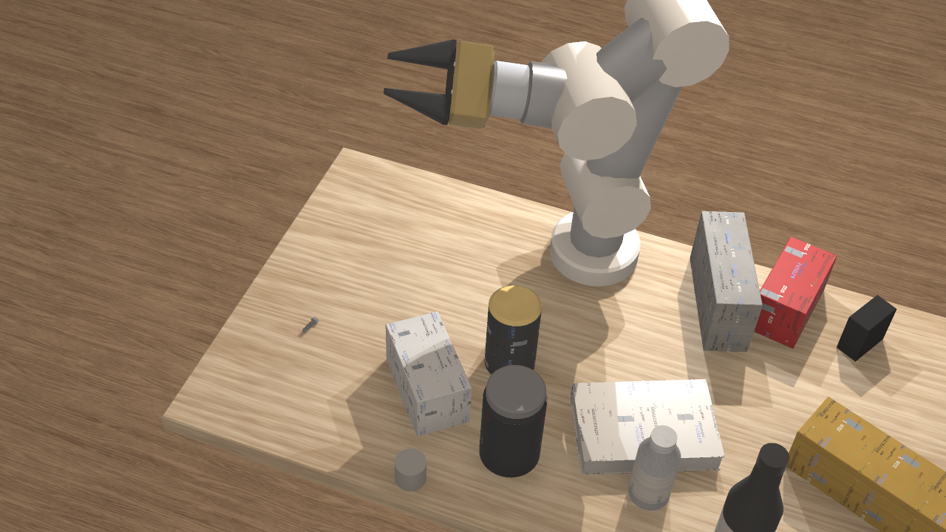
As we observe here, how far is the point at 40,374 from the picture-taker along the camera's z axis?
7.688 feet

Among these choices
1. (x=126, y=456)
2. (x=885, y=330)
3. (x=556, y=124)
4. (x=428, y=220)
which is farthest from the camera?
(x=126, y=456)

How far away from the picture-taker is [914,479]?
4.536 ft

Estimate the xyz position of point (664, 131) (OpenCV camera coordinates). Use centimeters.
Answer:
(46.4, -32.6, 290.1)

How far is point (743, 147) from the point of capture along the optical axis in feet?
9.42

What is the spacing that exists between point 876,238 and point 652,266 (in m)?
1.18

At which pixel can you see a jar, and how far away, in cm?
(512, 420), 136.3 cm

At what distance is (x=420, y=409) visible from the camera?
1.45 metres

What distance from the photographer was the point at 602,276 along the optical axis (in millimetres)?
1646

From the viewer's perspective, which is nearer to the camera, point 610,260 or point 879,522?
point 879,522

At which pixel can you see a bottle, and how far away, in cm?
[655, 469], 136.6 cm

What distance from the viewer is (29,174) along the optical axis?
2.72 metres

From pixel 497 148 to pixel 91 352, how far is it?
1.03 meters

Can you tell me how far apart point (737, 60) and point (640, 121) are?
171.9cm

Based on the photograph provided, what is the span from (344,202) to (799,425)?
71.3 cm

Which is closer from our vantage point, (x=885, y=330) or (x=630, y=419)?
(x=630, y=419)

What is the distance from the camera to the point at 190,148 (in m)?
2.80

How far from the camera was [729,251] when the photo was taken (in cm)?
158.7

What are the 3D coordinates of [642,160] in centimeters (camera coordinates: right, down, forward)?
(21.8, -13.5, 153.8)
